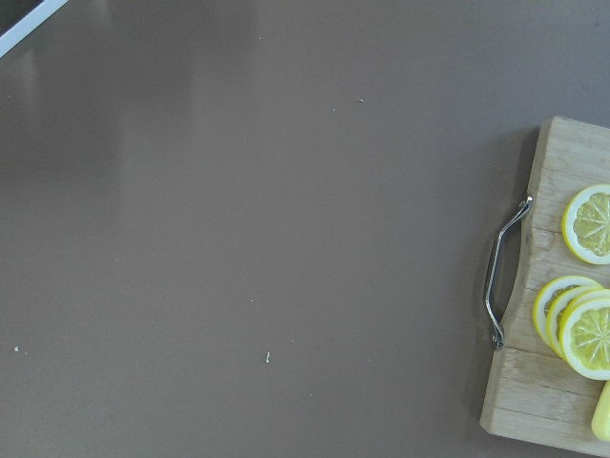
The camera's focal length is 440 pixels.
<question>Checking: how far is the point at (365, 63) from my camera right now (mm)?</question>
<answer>336</answer>
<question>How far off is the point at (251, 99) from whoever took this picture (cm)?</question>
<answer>33.3</answer>
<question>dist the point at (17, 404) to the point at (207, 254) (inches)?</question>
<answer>7.0</answer>
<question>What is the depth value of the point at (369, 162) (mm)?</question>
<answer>334</answer>
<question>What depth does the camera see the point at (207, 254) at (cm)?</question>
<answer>32.9</answer>
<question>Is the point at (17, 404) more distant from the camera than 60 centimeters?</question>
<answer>no</answer>
